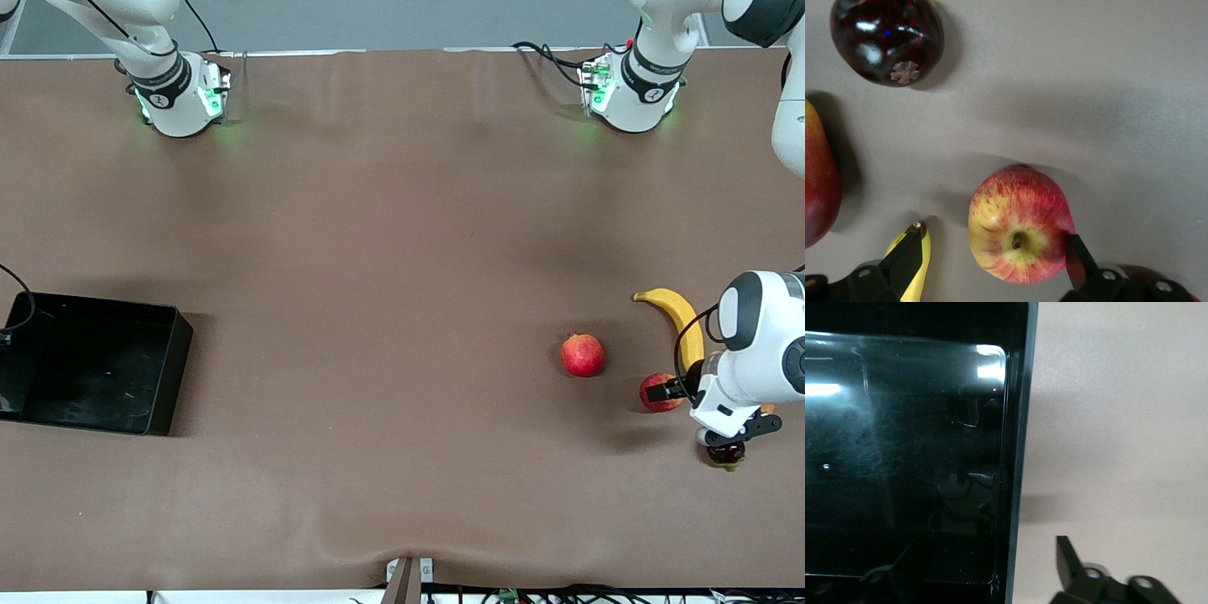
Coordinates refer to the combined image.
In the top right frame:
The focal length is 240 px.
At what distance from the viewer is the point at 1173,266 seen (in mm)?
217

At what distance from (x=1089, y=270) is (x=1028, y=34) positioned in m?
0.153

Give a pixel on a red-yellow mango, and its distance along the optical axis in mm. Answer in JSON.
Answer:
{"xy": [816, 188], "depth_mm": 167}

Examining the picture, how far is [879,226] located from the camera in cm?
21.8

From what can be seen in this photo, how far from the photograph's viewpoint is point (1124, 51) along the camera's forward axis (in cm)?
17.2

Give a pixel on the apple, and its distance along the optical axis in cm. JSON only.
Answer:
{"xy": [1019, 233], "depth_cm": 14.7}

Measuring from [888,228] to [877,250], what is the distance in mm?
27

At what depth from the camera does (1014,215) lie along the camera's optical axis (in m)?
0.141

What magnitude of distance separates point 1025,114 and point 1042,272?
0.359ft

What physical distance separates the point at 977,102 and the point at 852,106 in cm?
10.0

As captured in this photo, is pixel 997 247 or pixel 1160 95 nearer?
pixel 997 247

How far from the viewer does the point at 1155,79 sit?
176 millimetres

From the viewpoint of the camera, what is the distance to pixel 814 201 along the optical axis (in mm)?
167

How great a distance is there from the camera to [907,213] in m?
0.214

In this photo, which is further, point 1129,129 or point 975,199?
point 1129,129

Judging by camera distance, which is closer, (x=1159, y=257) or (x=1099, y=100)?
(x=1099, y=100)

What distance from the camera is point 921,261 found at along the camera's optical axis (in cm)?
15.3

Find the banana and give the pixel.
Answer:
(920, 277)

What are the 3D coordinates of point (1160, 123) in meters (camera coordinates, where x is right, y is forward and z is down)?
(0.116, 0.184, -0.023)

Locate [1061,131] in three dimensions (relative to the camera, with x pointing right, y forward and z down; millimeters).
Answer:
(41, 189, -17)
